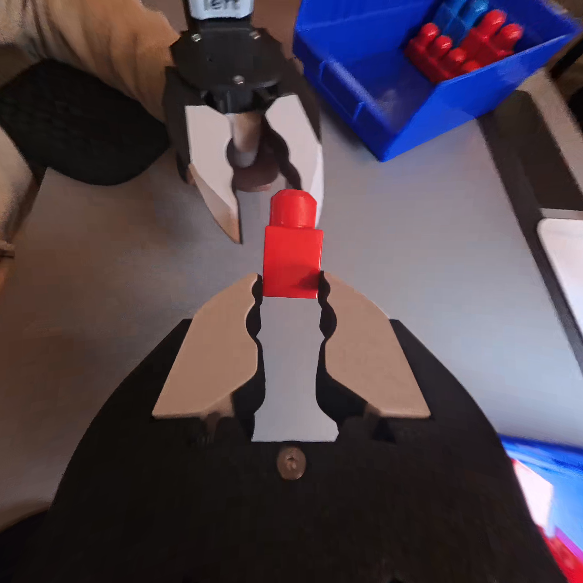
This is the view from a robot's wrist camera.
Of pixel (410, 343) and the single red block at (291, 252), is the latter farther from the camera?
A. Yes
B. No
A
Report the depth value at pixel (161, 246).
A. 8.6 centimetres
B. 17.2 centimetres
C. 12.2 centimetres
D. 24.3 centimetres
D
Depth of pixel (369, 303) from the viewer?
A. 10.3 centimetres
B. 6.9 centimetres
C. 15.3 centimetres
A
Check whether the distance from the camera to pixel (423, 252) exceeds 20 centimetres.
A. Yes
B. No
A
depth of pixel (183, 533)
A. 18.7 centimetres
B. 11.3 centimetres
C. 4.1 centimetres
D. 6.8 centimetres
C
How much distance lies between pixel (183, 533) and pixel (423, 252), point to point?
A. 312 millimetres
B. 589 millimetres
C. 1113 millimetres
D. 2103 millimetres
A
